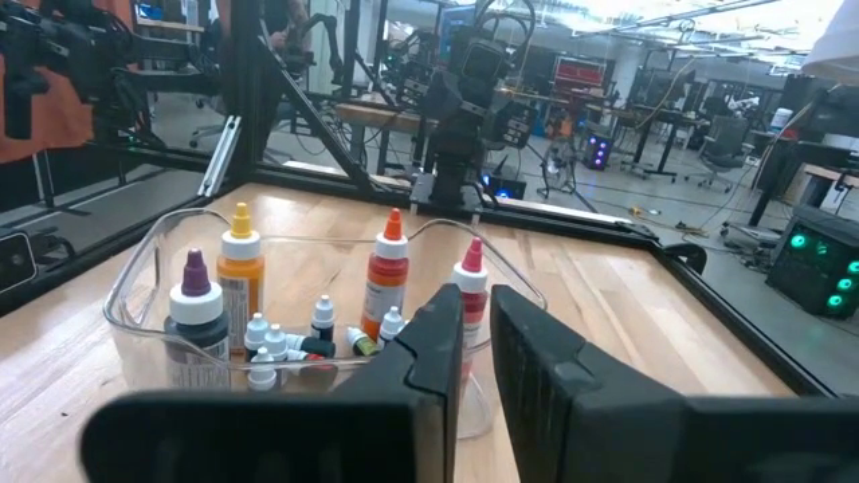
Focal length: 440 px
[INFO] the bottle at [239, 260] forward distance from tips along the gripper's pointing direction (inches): 7.7
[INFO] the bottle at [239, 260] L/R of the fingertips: left
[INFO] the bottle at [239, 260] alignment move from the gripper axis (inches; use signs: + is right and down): [-5.9, 2.7]
